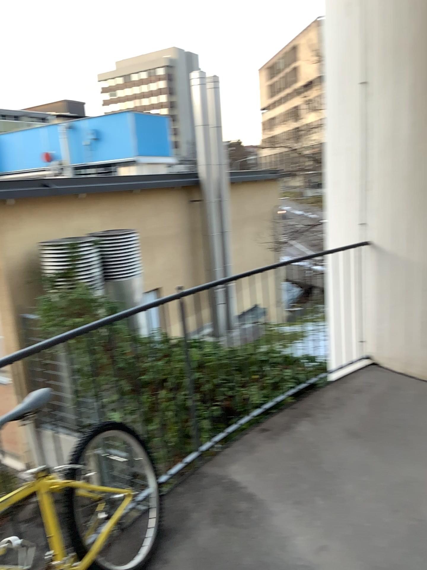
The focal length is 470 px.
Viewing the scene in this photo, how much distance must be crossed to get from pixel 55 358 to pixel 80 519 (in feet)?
2.05

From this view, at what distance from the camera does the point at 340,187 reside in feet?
13.1

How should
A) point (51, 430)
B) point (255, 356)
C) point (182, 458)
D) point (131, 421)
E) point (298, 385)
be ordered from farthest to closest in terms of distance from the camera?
point (298, 385) > point (255, 356) > point (182, 458) > point (131, 421) > point (51, 430)

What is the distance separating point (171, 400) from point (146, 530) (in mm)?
629

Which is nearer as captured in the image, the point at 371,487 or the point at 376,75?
the point at 371,487

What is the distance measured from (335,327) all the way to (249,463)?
1965mm

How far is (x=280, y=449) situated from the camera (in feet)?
9.14

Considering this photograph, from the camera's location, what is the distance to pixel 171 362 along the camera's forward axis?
258 centimetres

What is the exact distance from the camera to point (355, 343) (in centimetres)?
413

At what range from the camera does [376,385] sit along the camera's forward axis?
351 centimetres

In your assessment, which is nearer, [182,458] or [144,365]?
[144,365]

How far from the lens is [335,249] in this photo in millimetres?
4113

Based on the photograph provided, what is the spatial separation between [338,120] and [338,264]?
1.23 m

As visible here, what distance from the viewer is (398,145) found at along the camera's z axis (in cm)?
340

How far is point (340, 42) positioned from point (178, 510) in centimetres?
364

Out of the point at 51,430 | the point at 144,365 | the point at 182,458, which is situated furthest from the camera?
the point at 182,458

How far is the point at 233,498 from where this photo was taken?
7.87 ft

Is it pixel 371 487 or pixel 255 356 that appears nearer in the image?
pixel 371 487

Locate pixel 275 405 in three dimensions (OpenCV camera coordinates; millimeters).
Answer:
(437, 874, 3262)

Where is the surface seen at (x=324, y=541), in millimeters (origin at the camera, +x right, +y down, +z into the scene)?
(497, 1161, 2088)

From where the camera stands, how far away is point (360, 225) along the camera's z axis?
3.86m

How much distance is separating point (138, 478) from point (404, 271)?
8.04 ft

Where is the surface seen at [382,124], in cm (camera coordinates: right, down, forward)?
(126, -114, 349)
